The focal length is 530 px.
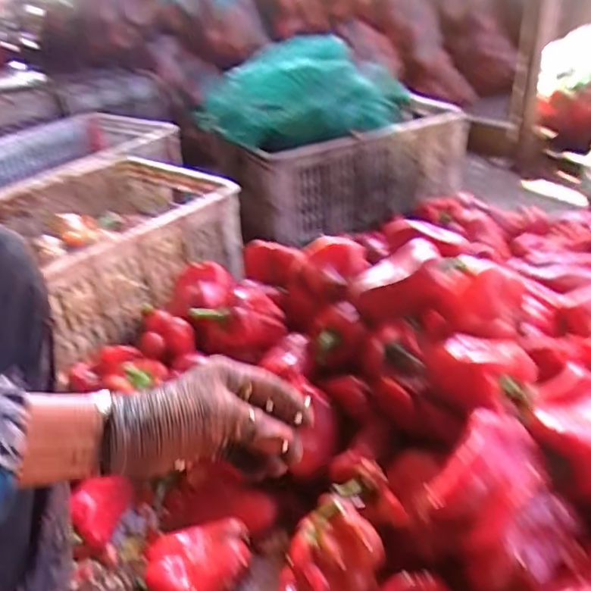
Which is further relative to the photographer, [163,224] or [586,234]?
[586,234]

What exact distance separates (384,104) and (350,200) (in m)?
0.223

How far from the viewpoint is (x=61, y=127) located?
52.57 inches

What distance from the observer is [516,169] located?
1.607 meters

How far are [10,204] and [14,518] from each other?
2.327 ft

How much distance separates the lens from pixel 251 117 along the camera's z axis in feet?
3.387

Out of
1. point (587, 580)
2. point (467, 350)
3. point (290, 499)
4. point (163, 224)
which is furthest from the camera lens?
point (163, 224)

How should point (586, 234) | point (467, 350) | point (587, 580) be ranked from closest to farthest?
point (587, 580) < point (467, 350) < point (586, 234)

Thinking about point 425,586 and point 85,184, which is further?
point 85,184

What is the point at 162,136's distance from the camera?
47.29 inches

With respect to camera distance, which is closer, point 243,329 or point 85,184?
point 243,329

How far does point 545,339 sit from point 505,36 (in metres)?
2.226

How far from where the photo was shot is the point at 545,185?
4.752ft

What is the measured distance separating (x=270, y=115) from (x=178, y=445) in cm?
87.1

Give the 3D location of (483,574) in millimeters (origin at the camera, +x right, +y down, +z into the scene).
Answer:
(164, 244, 467)

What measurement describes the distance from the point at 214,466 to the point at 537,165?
4.387 feet

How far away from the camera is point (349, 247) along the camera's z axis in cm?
73.1

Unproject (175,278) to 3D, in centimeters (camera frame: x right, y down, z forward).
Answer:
(-19.2, -2.7, 85.7)

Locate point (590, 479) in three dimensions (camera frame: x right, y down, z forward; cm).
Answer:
(25.4, 15.9, 46.0)

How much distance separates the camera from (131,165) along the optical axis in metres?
1.066

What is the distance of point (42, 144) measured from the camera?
52.31 inches

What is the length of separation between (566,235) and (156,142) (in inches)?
35.49

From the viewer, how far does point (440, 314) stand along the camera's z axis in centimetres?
64.2
